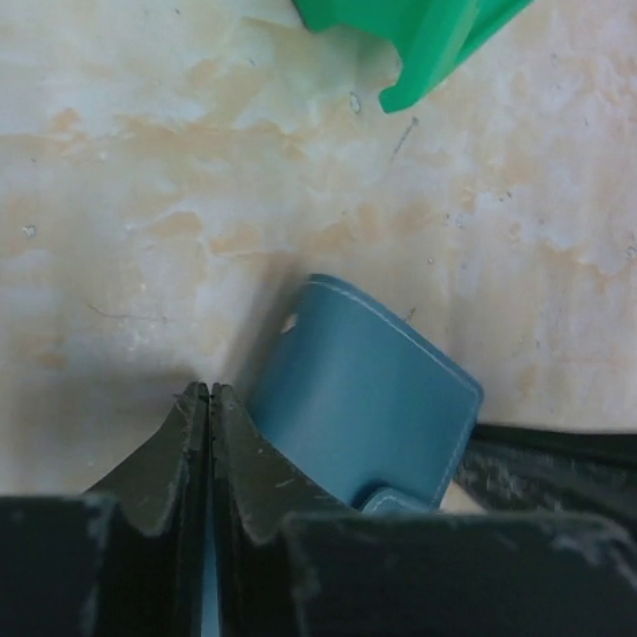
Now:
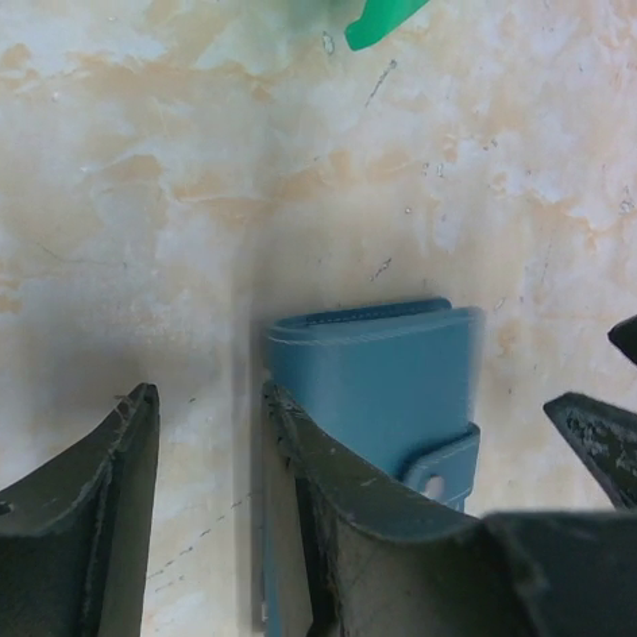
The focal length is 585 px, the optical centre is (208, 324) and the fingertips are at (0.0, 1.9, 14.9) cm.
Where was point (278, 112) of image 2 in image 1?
[308, 168]
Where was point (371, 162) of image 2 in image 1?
[396, 215]
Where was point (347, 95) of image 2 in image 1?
[373, 151]
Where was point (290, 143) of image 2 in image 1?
[320, 198]
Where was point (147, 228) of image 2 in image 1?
[187, 283]
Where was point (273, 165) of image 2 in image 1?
[304, 219]
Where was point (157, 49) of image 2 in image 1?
[197, 110]
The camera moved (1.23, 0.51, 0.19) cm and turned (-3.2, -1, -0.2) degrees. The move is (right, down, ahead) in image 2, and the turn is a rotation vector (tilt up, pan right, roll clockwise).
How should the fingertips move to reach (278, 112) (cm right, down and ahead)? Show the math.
Match in image 1: (308, 168)
Lens distortion: small
Corrected for the turn = (308, 168) rotated by (3.2, 1, 0.2) degrees = (321, 132)
Disparity in x = 321 - 278 = 43 px
Pixels from centre = 321 - 208 = 113 px
Depth = (focal length × move right - pixels from centre × move ahead) / disparity = (585 × 1.23 - 113 × 0.19) / 43 = (719.55 - 21.47) / 43 = 698.08 / 43 = 16.2 cm
Right of the camera = (x - centre x) × depth / focal length = (278 - 208) × 16.2 / 585 = 1.9 cm
Down from the camera = (y - centre y) × depth / focal length = (112 - 324) × 16.2 / 585 = -5.9 cm
From the fingertips = (right, down, depth) - fingertips = (1.9, -5.9, 16.2) - (0.0, 1.9, 14.9) = (1.9, -7.8, 1.3) cm
If I closed now, would that point be between the fingertips? no
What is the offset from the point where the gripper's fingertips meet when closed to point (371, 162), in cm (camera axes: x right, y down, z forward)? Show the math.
Match in image 1: (396, 215)
Lens distortion: small
Corrected for the turn = (396, 215) rotated by (3.2, 1, 0.2) degrees = (410, 181)
Disparity in x = 410 - 371 = 39 px
Pixels from centre = 410 - 208 = 202 px
Depth = (focal length × move right - pixels from centre × move ahead) / disparity = (585 × 1.23 - 202 × 0.19) / 39 = (719.55 - 38.38) / 39 = 681.17 / 39 = 17.5 cm
Right of the camera = (x - centre x) × depth / focal length = (371 - 208) × 17.5 / 585 = 4.9 cm
Down from the camera = (y - centre y) × depth / focal length = (162 - 324) × 17.5 / 585 = -4.8 cm
From the fingertips = (right, down, depth) - fingertips = (4.9, -4.8, 17.5) - (0.0, 1.9, 14.9) = (4.9, -6.7, 2.6) cm
If I closed now, would that point be between the fingertips? no
